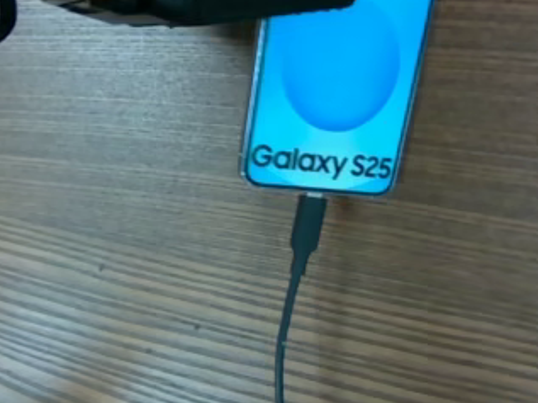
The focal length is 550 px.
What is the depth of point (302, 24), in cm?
21.8
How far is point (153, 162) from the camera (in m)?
0.29
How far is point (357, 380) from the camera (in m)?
0.27
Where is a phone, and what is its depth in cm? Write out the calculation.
Position in the image: (340, 55)
Edge pixels: (260, 42), (419, 73)
Apparent span = √((419 - 260)² + (73 - 42)²) = 162 px
True span ≈ 6.4 cm
Distance from the camera = focal length × true span / apparent span = 550 × 6.4 / 162 = 21.7 cm
